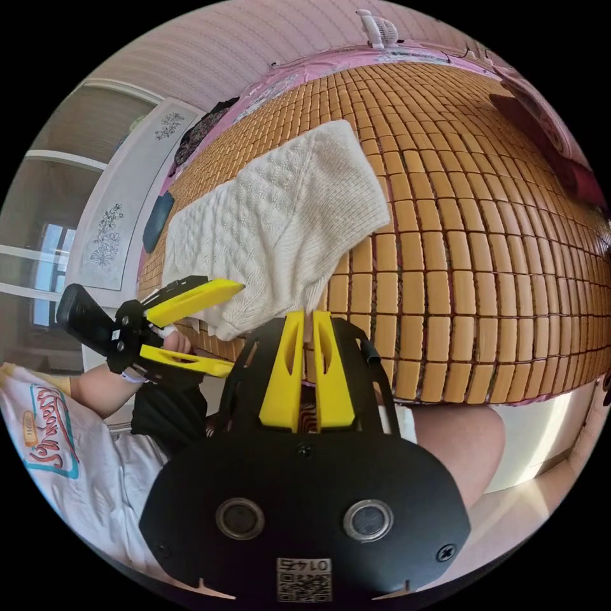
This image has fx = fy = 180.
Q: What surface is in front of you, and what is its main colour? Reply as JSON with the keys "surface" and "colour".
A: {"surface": "mat made of small rectangular tiles", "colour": "tan"}
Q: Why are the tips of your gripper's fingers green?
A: They aren't green; the gripper's fingers are yellow.
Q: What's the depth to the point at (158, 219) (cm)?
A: 54.1 cm
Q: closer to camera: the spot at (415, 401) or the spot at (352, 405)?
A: The spot at (352, 405)
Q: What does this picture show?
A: A fisheye view shows a white knitted garment lying on a tan tiled mat, with your black and yellow gripper in front of it and a person holding a similar gripper at the left.
